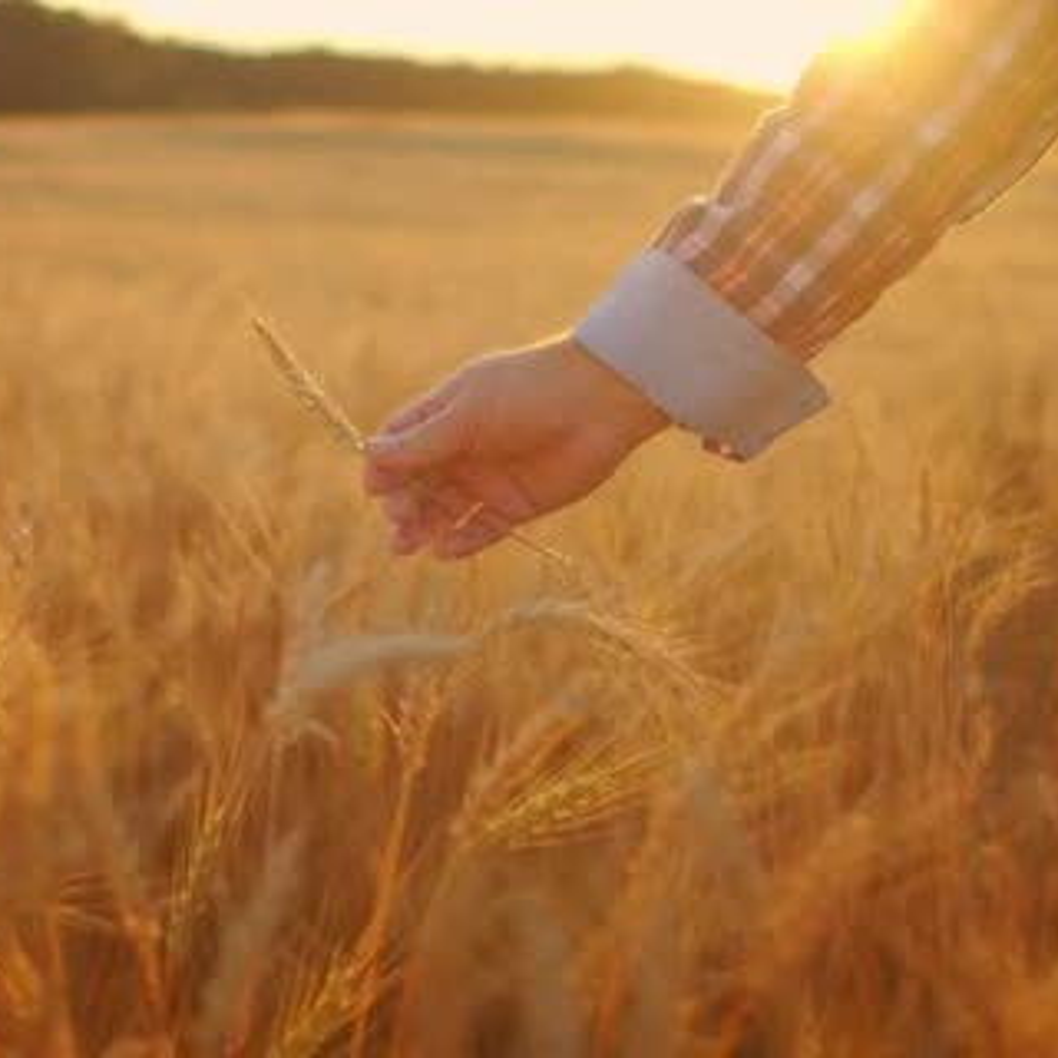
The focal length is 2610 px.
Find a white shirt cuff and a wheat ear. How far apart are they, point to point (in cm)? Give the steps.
White shirt cuff: at (699, 358), depth ≈ 126.5 cm
Wheat ear: at (358, 434), depth ≈ 120.1 cm
Gap across the image ≈ 17.0 cm
Depth gap = 126.5 - 120.1 = 6.4 cm
Total distance = √(gap across the image² + depth gap²) = √(17.0² + 6.4²) = 18.2 cm
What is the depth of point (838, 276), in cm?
125.5
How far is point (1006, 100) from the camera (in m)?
1.226
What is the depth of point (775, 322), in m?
1.266
